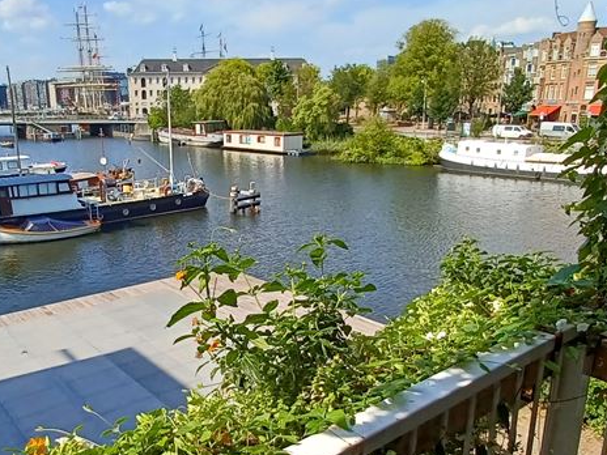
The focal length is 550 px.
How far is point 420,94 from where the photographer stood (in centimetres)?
4253

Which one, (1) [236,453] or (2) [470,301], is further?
(2) [470,301]

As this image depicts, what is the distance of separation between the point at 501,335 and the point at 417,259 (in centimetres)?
1333

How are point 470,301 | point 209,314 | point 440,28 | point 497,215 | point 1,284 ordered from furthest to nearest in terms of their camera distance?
point 440,28 > point 497,215 > point 1,284 > point 470,301 > point 209,314

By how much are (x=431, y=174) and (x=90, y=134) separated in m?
45.9

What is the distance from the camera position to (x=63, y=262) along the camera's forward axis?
15147 millimetres

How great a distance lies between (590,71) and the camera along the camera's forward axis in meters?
36.8

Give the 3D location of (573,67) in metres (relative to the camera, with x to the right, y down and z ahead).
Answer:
(17.98, -10.73, 39.17)

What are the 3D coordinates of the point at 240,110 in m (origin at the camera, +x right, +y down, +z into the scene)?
(-5.15, -9.39, 44.03)

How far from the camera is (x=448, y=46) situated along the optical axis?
4263 cm

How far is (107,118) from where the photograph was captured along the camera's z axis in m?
63.4

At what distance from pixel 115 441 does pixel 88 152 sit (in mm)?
46187

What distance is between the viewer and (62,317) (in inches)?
326

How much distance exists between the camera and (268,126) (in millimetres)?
45072

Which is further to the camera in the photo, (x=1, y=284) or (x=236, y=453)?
(x=1, y=284)

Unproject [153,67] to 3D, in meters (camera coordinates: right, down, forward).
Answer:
(-18.66, -19.92, 67.28)

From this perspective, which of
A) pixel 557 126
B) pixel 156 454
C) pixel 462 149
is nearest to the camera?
pixel 156 454

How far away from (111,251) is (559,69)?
3623 cm

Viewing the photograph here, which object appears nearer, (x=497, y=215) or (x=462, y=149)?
(x=497, y=215)

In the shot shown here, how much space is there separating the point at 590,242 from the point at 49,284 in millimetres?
13823

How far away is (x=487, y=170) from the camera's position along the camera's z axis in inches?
1084

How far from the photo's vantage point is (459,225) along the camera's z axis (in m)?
18.1

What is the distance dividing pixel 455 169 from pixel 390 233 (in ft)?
43.1
